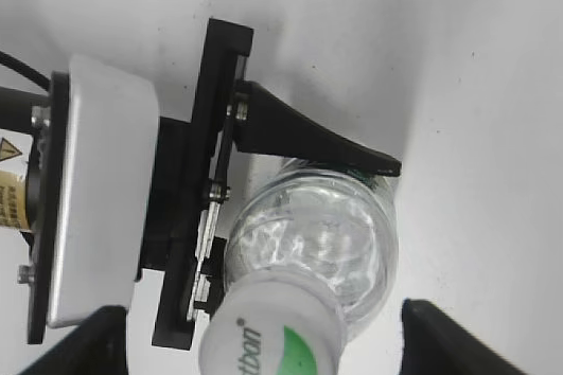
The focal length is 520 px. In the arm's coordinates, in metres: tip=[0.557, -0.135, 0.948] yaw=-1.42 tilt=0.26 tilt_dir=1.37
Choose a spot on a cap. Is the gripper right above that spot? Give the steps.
Cap: pixel (269, 358)
Where the gripper would land: (264, 343)
Offset right in the image ≈ 0.003 m
Offset up in the image ≈ 0.003 m
Image right, in the arm's axes = (cos(yaw), sin(yaw)) = (cos(-1.42), sin(-1.42)) = (0.150, -0.989)
Image up, in the arm's axes = (-sin(yaw), cos(yaw)) = (0.989, 0.150)
Move = offset right × image right + offset up × image up = 0.003 × (0.150, -0.989) + 0.003 × (0.989, 0.150) = (0.003, -0.003) m
Goal = tip + move = (0.557, -0.135) + (0.003, -0.003) = (0.560, -0.138) m
Distance to move = √(0.003² + (-0.003)²) = 0.004 m
Lined up (within 0.02 m)? 0.004 < 0.02, so yes
